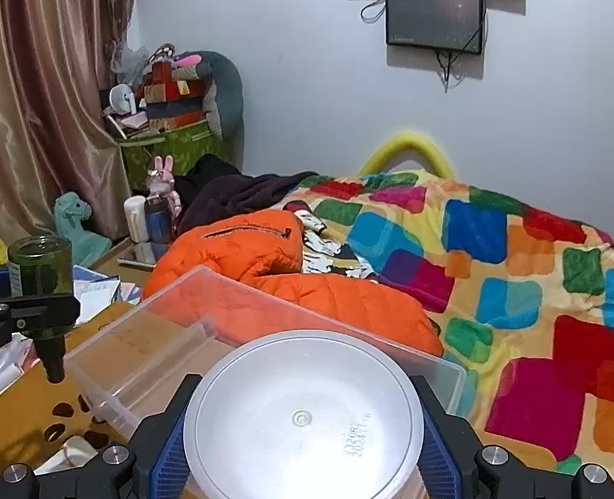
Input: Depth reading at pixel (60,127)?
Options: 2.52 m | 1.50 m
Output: 1.50 m
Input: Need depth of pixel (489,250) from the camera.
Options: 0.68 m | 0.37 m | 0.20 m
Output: 0.68 m
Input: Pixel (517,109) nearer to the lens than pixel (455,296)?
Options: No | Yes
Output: No
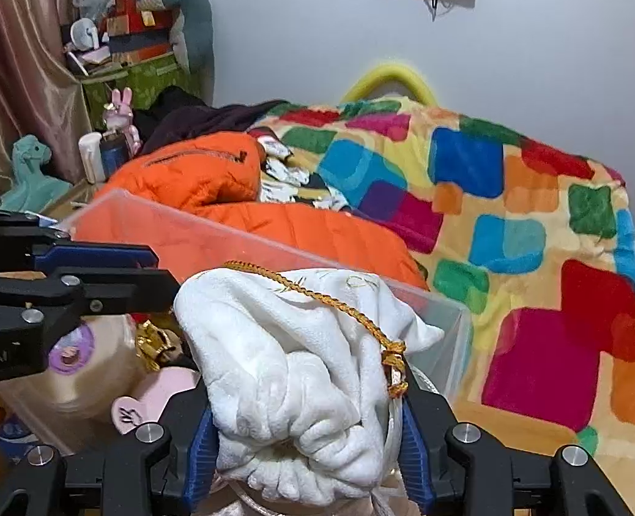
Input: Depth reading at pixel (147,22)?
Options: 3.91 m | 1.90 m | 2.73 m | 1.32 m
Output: 1.32 m
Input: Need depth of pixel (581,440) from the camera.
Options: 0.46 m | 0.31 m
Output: 0.31 m
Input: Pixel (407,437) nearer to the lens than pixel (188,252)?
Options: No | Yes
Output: Yes
